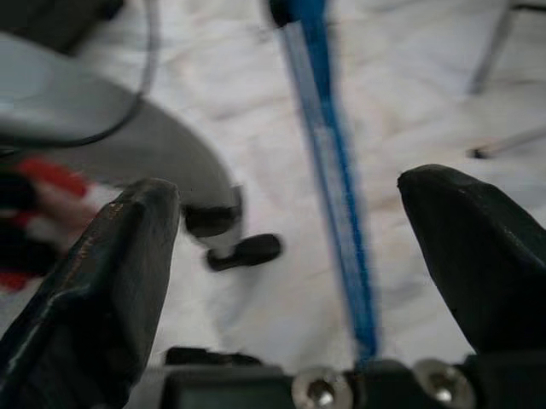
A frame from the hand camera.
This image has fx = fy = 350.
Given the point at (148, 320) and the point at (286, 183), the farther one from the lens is the point at (286, 183).
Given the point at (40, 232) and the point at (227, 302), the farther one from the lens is the point at (40, 232).
